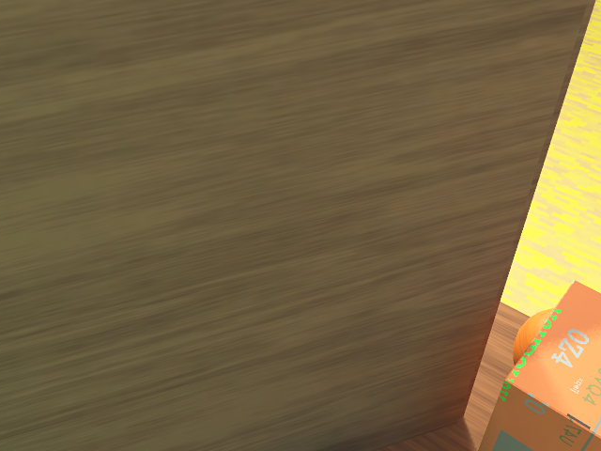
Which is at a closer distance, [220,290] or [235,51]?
[235,51]

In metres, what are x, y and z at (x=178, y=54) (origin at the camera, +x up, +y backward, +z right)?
(0.060, -0.228, -0.042)

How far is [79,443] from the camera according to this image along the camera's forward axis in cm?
37.7

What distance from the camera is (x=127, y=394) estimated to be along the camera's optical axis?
1.174ft

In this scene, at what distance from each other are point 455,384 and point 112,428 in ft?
0.807

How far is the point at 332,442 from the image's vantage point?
1.580 feet

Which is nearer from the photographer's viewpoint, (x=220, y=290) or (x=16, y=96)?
(x=16, y=96)

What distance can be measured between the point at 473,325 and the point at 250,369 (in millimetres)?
152

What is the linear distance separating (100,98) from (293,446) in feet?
1.043

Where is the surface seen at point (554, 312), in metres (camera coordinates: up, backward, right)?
(-0.054, -0.401, 0.157)

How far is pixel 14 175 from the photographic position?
241 mm

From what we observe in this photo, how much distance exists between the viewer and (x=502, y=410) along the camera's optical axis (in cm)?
38.8

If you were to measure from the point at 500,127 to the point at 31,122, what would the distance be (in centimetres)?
20.2

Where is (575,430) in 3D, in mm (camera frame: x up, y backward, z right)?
(-112, -355, 150)

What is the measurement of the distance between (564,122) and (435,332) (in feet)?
5.395

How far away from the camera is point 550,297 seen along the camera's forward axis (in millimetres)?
1439

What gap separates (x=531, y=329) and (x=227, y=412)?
0.851 feet

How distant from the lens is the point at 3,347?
0.302m

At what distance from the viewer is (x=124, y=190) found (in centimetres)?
26.1

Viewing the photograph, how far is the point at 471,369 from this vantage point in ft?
1.549
